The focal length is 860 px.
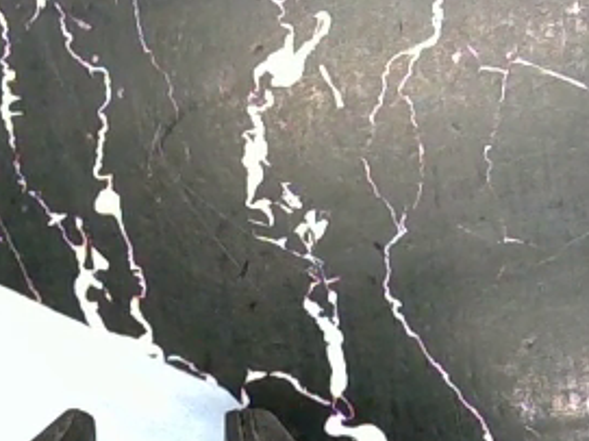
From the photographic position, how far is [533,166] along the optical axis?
20.7 cm

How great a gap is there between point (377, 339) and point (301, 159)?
4.8 cm

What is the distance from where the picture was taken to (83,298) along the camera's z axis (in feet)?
0.732

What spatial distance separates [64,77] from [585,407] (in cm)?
15.3

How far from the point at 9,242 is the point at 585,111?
14.7 centimetres

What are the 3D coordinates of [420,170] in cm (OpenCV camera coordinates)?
(2.9, -1.1, 21.1)

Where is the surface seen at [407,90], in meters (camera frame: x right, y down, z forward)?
(0.026, -0.030, 0.211)

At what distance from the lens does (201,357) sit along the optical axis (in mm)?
219

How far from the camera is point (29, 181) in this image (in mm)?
224

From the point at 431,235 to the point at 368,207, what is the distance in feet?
0.054

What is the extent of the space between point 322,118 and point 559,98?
5.4 centimetres

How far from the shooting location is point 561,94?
0.676 ft

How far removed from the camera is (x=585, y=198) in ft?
0.675

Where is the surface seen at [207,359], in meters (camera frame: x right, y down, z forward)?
(-0.023, 0.036, 0.219)

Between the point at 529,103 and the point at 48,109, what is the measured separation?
0.389 ft

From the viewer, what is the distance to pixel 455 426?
0.691 feet

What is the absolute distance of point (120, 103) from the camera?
0.220 m

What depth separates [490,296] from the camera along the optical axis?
0.686 ft
